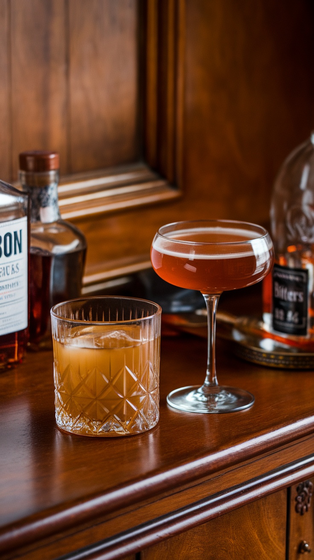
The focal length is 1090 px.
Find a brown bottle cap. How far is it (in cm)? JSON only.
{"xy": [39, 161], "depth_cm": 102.7}
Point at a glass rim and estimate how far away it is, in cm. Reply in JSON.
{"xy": [213, 222], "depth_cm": 98.5}
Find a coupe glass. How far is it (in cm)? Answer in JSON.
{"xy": [211, 276], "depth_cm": 90.0}
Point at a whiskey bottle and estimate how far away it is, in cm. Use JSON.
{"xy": [49, 245], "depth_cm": 104.9}
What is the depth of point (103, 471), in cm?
82.1
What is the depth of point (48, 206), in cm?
105.3
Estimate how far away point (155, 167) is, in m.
1.285
